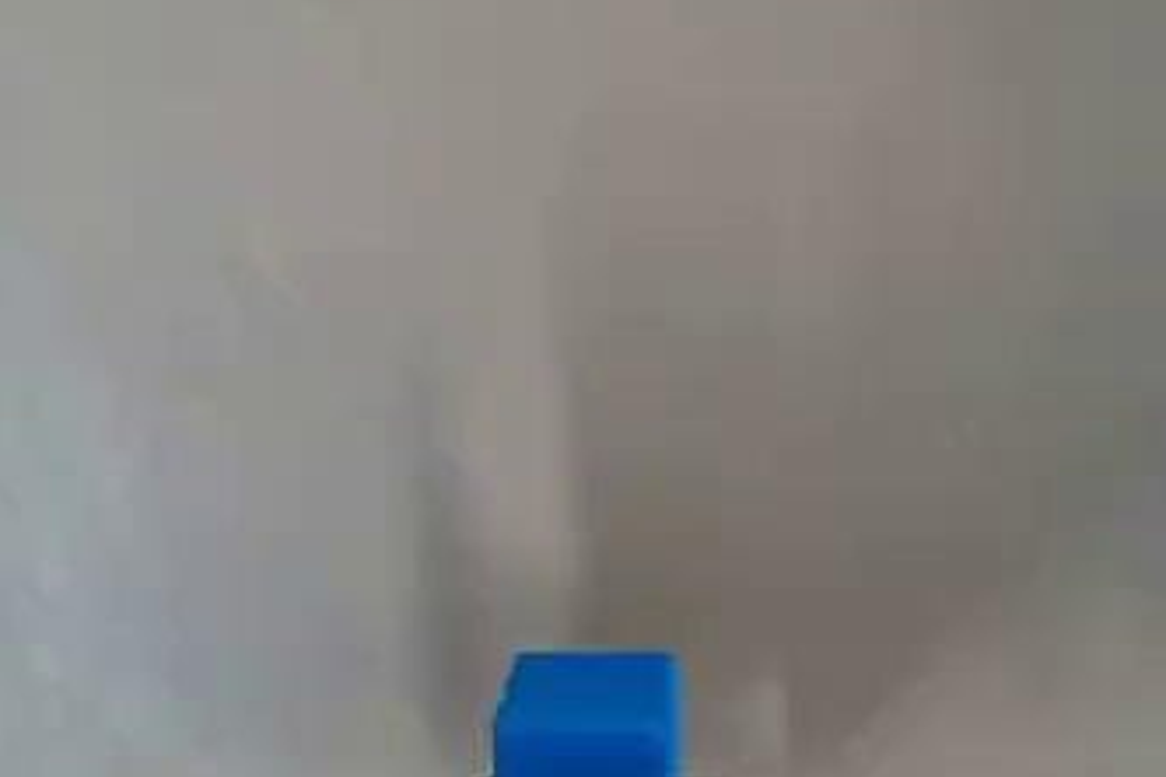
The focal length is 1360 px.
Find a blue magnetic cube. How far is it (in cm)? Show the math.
Location: (590, 750)
Edges: (495, 770), (681, 770)
Span in pixels = 681 − 495 = 186 px
Real span ≈ 1.9 cm
Depth = focal length × real span / span in pixels = 1360 × 1.9 / 186 = 13.9 cm
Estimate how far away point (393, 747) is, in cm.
18.9
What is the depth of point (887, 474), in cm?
18.3
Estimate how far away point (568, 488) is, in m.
0.18
